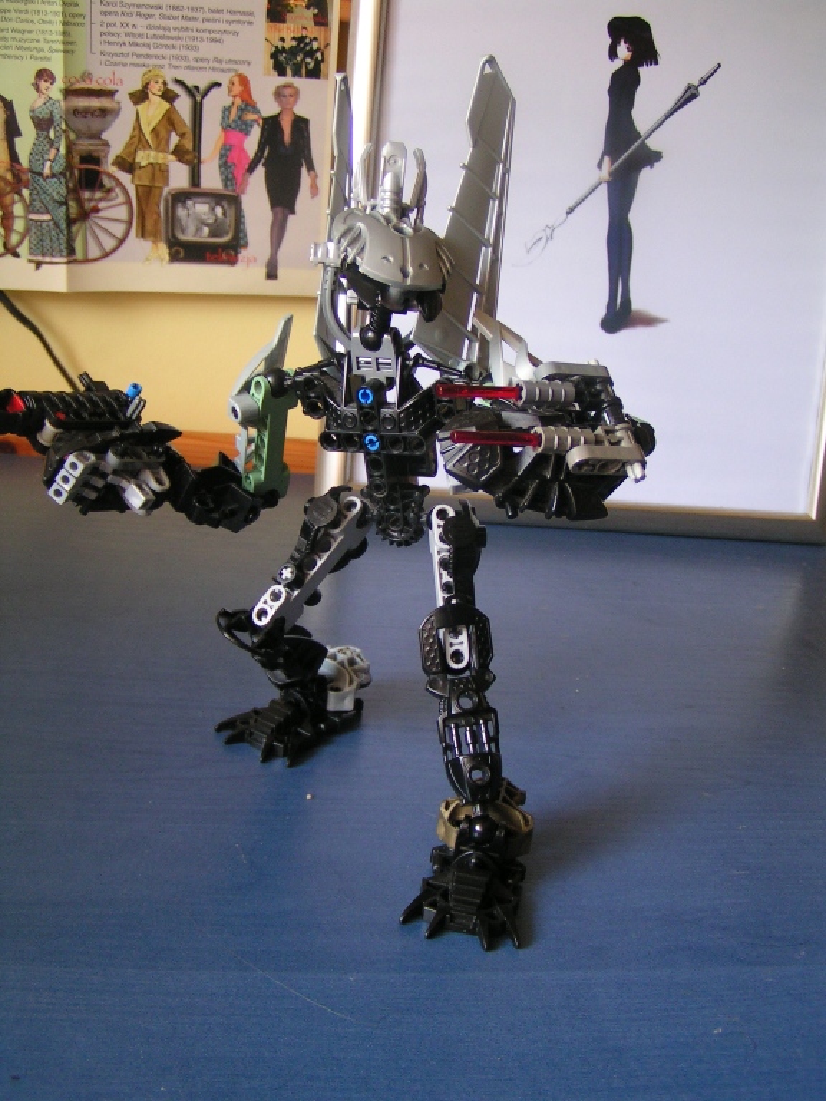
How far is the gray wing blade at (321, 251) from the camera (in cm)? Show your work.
Opposite edges: (335, 76), (328, 358)
Real span ≈ 10.3 cm
Span in pixels = √((335 − 328)² + (358 − 76)²) = 282 px
Focal length ≈ 1210 px
Distance from the camera = focal length × real span / span in pixels = 1210 × 10.3 / 282 = 44.2 cm
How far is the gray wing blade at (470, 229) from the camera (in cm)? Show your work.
Opposite edges: (502, 73), (440, 362)
Real span ≈ 10.4 cm
Span in pixels = √((502 − 440)² + (362 − 73)²) = 296 px
Distance from the camera = focal length × real span / span in pixels = 1210 × 10.4 / 296 = 42.5 cm
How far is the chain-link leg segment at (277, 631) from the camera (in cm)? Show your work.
Opposite edges: (306, 504), (302, 755)
Real span ≈ 9.2 cm
Span in pixels = √((306 − 302)² + (755 − 504)²) = 251 px
Distance from the camera = focal length × real span / span in pixels = 1210 × 9.2 / 251 = 44.4 cm
